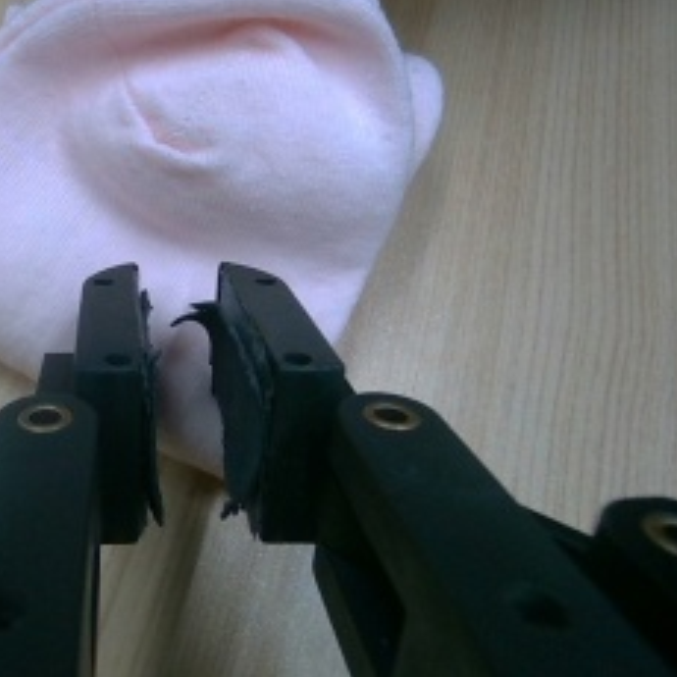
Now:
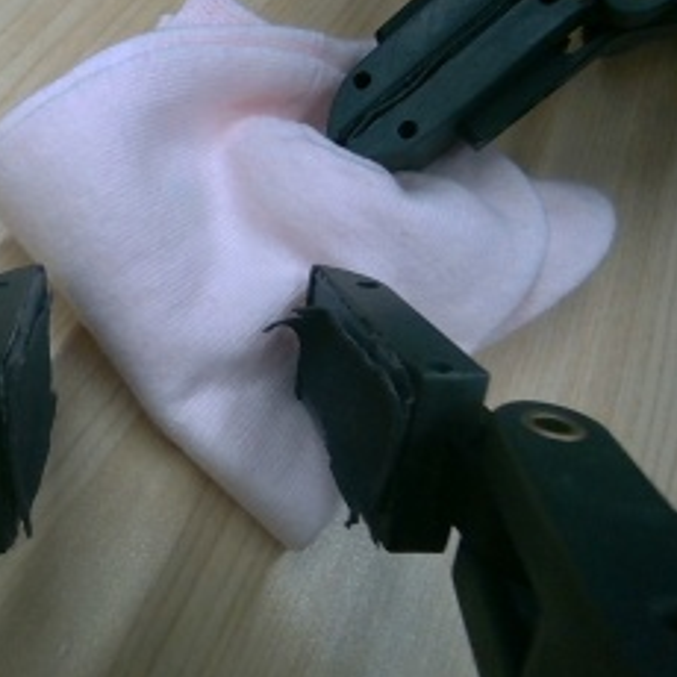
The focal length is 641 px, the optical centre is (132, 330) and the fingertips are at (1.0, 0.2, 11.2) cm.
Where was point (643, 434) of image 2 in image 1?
[528, 359]
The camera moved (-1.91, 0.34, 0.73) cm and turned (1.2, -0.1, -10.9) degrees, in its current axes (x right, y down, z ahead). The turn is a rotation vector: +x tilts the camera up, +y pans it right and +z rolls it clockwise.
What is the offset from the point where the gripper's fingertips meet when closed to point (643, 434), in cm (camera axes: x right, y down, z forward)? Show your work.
In image 1: (528, 359)
Lens distortion: small
Without the rotation = (528, 359) rotated by (-1.2, 0.1, 10.9) degrees = (517, 447)
Disparity in x = 517 - 643 = -126 px
Pixels from centre = 517 - 132 = 385 px
Depth = (focal length * move right - pixels from centre * move ahead) / disparity = (641 * (-1.91) - 385 * 0.73) / (-126) = (-1224.31 - 281.05) / (-126) = -1505.36 / (-126) = 11.9 cm
Right of the camera = (x - centre x) * depth / focal length = (643 - 132) * 11.9 / 641 = 9.5 cm
Down from the camera = (y - centre y) * depth / focal length = (434 - 330) * 11.9 / 641 = 1.9 cm
From the fingertips = (right, down, depth) - fingertips = (9.5, 1.9, 11.9) - (1.0, 0.2, 11.2) = (8.5, 1.7, 0.7) cm
Between the fingers? no
